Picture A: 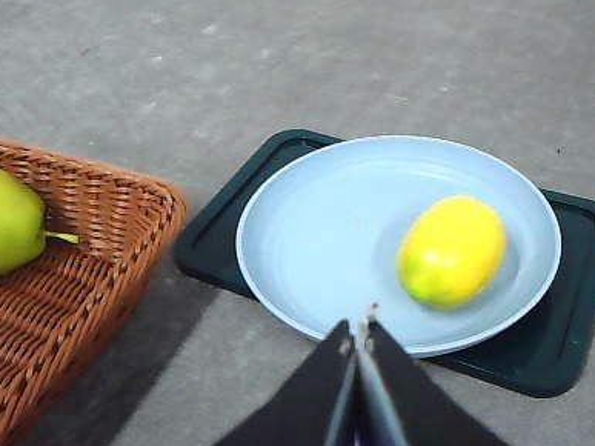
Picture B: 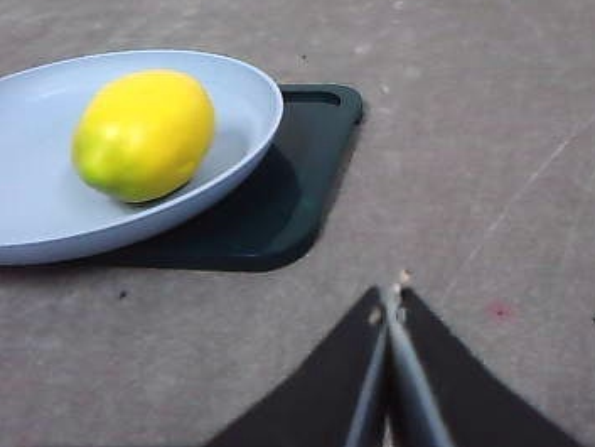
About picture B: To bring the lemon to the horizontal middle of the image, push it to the right.
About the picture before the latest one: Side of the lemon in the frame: right.
